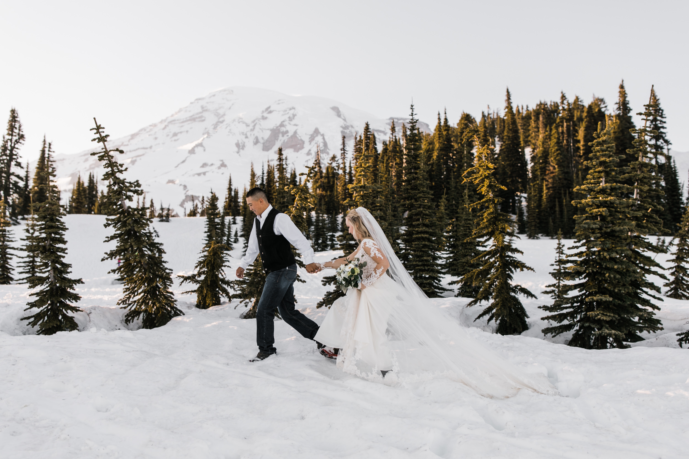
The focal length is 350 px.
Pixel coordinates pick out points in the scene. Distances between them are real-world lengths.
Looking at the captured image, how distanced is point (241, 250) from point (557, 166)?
187ft

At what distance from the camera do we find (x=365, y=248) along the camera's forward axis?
19.8 ft

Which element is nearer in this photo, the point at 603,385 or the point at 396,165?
the point at 603,385

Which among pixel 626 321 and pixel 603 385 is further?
pixel 626 321

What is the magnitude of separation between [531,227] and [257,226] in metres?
58.0

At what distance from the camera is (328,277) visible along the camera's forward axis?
47.1ft

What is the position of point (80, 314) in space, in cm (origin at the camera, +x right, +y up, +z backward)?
(-923, -298, -1220)

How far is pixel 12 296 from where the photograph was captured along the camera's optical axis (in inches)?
651

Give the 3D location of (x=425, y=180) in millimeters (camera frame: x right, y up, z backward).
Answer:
(5193, 3121, -22375)

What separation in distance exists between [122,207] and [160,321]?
3934 mm

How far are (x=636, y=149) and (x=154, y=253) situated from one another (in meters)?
19.8

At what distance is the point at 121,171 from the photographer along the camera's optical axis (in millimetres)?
11031

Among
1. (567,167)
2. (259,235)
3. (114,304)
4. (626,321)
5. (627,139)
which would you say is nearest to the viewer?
(259,235)

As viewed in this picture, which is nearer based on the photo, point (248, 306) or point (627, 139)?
point (248, 306)

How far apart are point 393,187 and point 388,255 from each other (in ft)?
194

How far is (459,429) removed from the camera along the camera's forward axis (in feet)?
12.5

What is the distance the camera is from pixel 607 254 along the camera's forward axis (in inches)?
413

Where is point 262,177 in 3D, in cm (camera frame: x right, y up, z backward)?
(-1710, 1086, -7294)

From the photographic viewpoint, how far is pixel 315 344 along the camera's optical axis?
279 inches

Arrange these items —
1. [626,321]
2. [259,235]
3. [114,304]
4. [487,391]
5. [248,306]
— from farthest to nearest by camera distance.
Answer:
[114,304]
[248,306]
[626,321]
[259,235]
[487,391]

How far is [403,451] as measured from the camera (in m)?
3.45

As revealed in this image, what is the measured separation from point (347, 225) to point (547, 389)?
3.93m

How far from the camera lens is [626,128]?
58375mm
